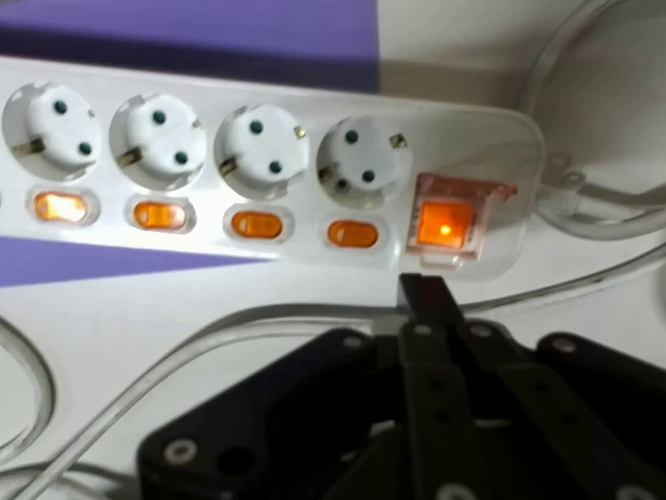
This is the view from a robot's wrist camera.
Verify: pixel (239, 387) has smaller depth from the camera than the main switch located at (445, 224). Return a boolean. true
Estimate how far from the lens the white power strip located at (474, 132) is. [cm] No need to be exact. ~21 centimetres
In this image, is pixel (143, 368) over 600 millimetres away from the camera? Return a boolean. false
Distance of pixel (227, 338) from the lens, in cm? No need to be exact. ~27 centimetres
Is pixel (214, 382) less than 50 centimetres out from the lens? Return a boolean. true
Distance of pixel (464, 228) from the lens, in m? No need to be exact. ~0.22 metres
